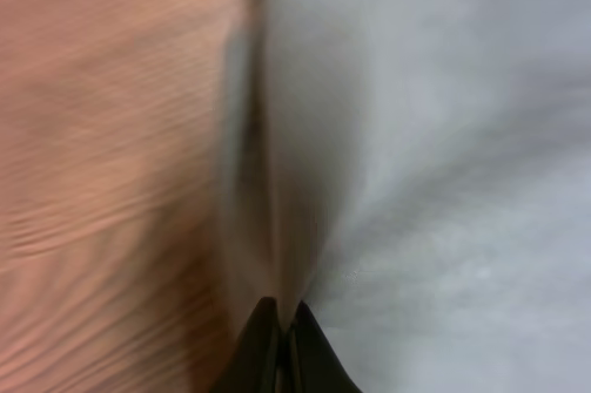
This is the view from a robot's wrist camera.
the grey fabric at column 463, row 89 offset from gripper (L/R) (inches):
right 4
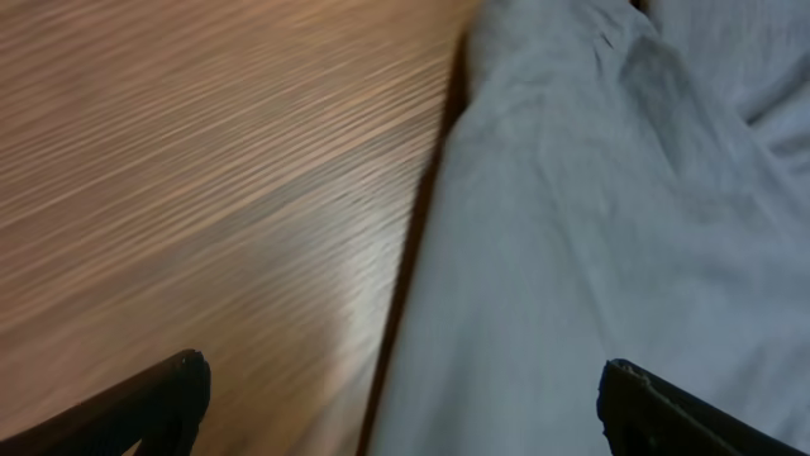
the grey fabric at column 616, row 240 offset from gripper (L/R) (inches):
right 5
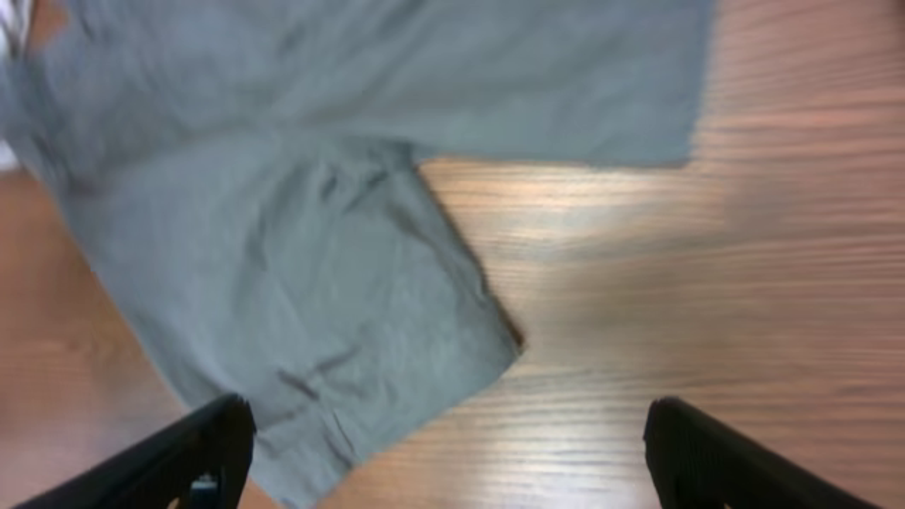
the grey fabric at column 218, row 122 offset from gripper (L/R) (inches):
left 8
